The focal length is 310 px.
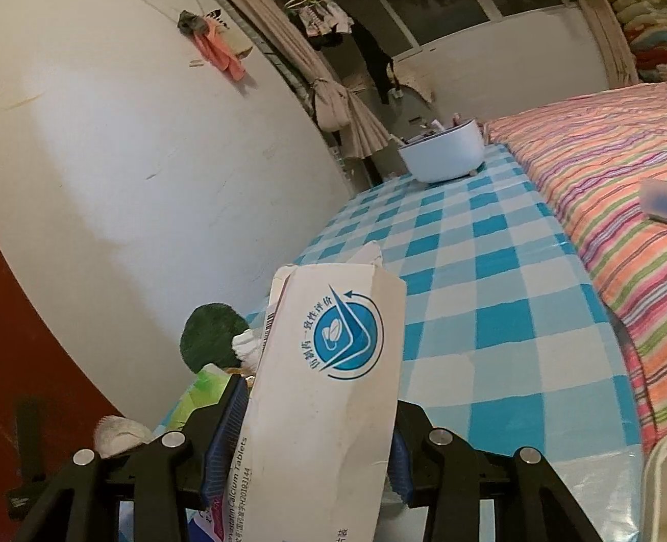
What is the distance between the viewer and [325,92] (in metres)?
1.53

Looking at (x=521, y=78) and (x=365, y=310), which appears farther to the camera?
(x=521, y=78)

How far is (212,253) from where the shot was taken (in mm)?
818

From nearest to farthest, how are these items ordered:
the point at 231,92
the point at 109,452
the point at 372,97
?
the point at 109,452 < the point at 231,92 < the point at 372,97

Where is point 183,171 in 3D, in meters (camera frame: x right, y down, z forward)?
(-0.422, -0.297, 0.800)

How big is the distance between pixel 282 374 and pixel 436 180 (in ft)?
2.44

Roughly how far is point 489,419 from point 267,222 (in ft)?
3.17

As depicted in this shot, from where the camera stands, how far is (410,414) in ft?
0.26

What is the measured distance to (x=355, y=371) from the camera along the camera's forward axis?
0.237 ft

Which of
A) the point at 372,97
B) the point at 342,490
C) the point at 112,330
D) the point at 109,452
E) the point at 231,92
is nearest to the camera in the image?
the point at 342,490

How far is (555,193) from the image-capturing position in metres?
0.43

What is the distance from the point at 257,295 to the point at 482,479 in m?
0.90

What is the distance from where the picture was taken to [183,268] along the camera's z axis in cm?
72.7

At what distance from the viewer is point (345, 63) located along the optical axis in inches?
75.95

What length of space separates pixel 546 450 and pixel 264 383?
17.9cm

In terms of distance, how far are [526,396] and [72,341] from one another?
2.308ft

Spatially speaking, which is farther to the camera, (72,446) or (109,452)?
(72,446)

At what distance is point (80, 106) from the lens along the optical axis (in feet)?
1.75

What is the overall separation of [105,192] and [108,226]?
0.09m

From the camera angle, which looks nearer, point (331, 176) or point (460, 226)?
point (460, 226)

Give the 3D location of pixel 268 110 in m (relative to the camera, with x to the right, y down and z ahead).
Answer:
(-0.273, -0.727, 1.258)

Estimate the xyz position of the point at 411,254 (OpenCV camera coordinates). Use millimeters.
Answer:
(120, -26, 474)

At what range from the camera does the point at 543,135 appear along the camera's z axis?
67.7cm
